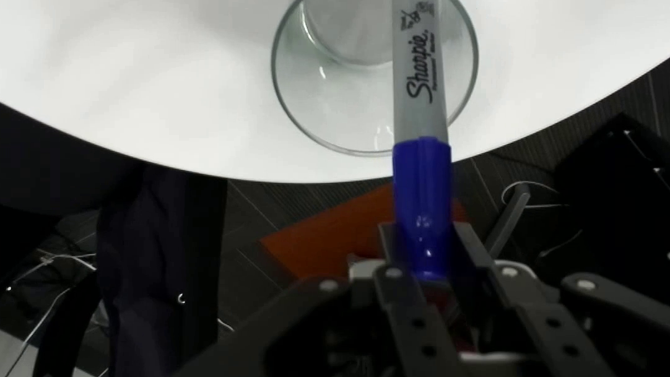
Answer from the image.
> camera to the surface at (356, 305) longer than camera to the surface at (104, 241)?
No
> How far do you reckon the surface at (117, 62) is from the surface at (356, 305)?
23.6 cm
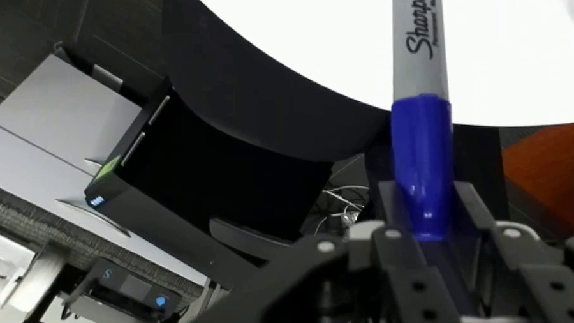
> camera to the surface at (347, 155) longer than camera to the surface at (26, 67)?
No
> How far do you reckon the surface at (347, 155) is from the surface at (416, 267)?
83.0 cm
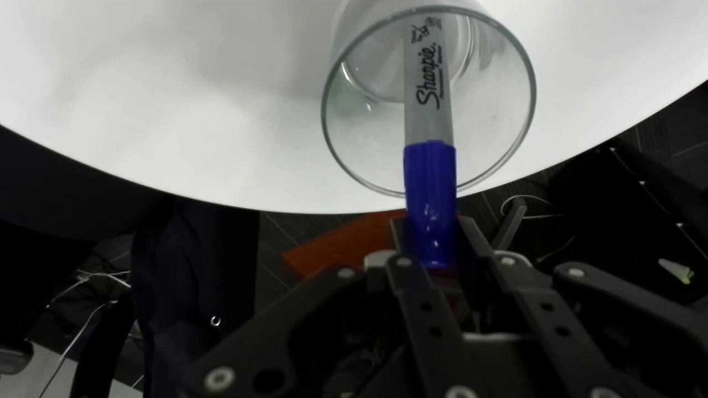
> camera to the surface at (456, 343) longer than camera to the surface at (181, 250)?
No
> How far do you reckon the surface at (261, 196) is from the surface at (426, 84)?
16.7 cm
